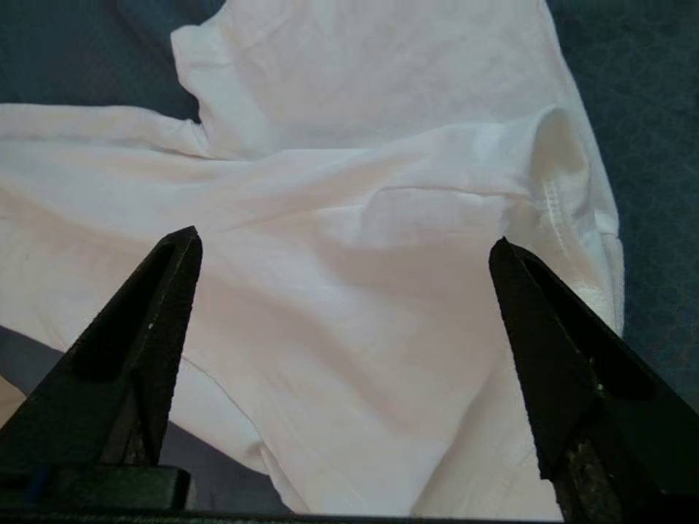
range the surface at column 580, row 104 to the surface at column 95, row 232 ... 29.5 centimeters
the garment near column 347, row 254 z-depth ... 21.4 centimeters
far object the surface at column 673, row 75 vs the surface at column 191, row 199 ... The surface at column 191, row 199
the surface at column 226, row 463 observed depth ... 31.3 centimeters
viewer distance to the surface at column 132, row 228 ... 29.0 centimeters
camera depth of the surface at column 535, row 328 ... 10.4 centimeters
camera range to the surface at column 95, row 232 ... 31.1 centimeters
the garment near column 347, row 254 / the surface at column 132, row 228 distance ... 15.9 centimeters
